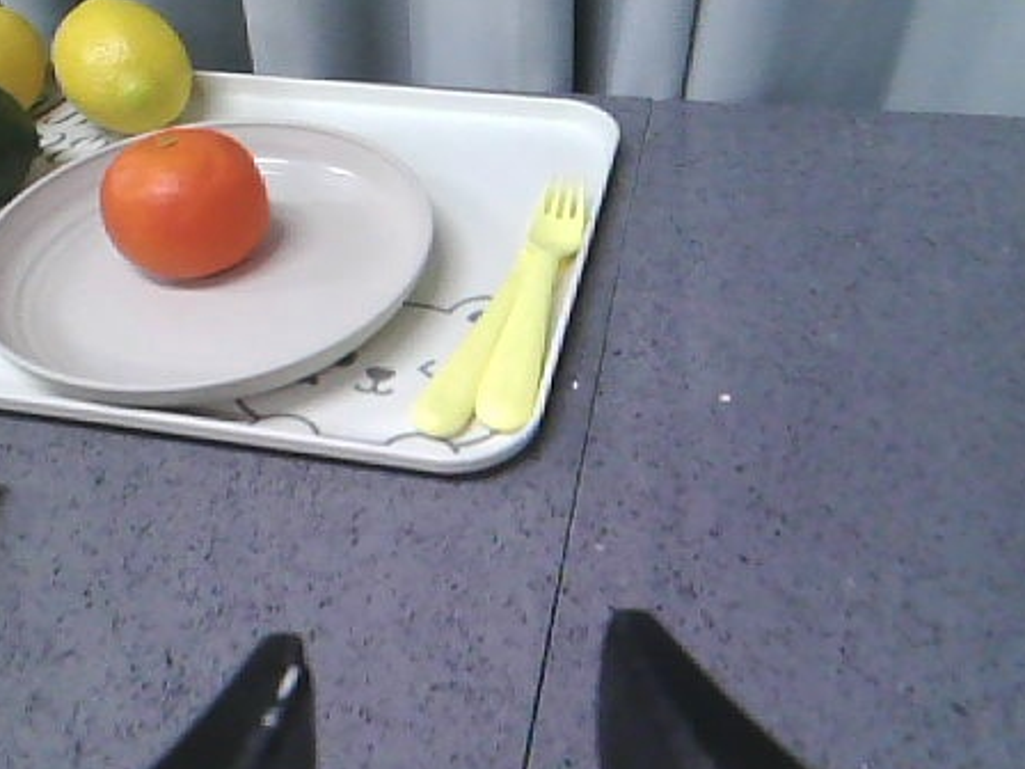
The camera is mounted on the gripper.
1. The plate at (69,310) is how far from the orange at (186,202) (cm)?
7.7
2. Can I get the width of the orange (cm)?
6.7
